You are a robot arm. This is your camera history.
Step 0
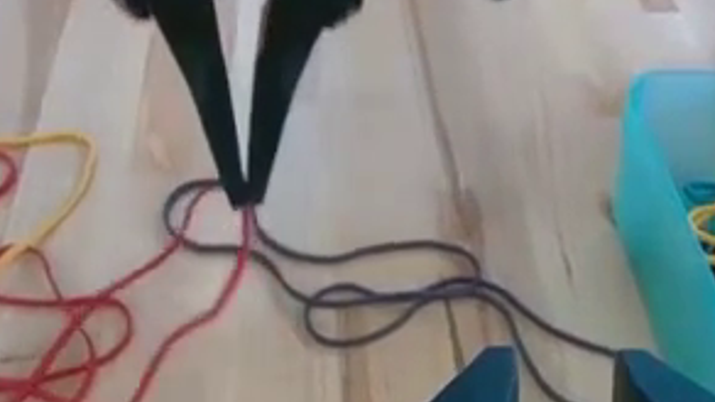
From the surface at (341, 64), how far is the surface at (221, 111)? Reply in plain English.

Straight-line distance, the surface at (341, 64) to the surface at (221, 111): 17.0 centimeters.

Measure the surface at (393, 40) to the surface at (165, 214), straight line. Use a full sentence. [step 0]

The actual distance between the surface at (393, 40) and the surface at (165, 214) is close to 16.4 centimeters.

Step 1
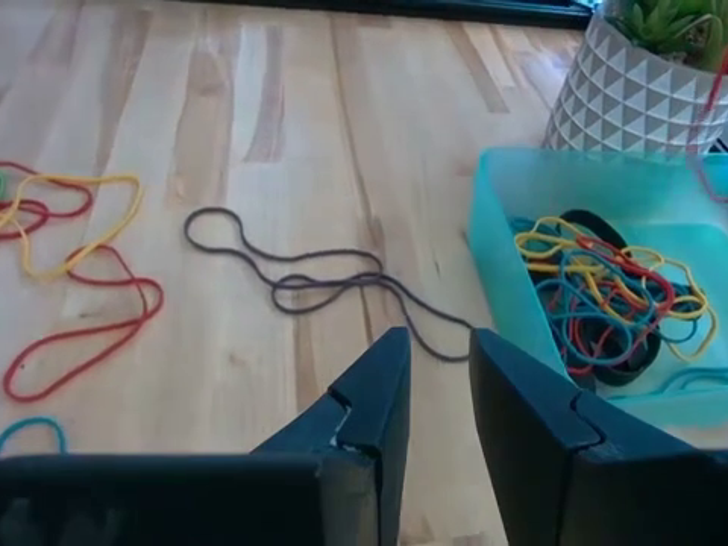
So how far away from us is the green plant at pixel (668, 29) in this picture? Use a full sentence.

The distance between the lens and the green plant at pixel (668, 29) is 32.2 centimeters.

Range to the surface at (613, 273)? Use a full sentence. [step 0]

The estimated depth of the surface at (613, 273) from the camera is 33.3 centimeters.

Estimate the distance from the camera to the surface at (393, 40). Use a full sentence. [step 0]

The distance between the lens and the surface at (393, 40) is 45.1 centimeters.

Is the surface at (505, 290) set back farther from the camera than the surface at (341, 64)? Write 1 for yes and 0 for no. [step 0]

0

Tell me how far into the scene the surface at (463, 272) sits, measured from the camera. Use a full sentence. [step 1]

The camera sees the surface at (463, 272) at a depth of 34.3 centimeters.

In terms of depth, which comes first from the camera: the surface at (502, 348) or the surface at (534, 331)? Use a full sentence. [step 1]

Of the two, the surface at (502, 348) and the surface at (534, 331), the one nearest the camera is the surface at (502, 348).

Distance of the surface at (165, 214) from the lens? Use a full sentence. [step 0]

The scene depth at the surface at (165, 214) is 36.1 centimeters.

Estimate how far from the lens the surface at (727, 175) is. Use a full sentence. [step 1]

The surface at (727, 175) is at a depth of 36.8 centimeters.

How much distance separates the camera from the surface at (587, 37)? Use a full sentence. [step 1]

Measured from the camera, the surface at (587, 37) is 36.4 centimeters away.

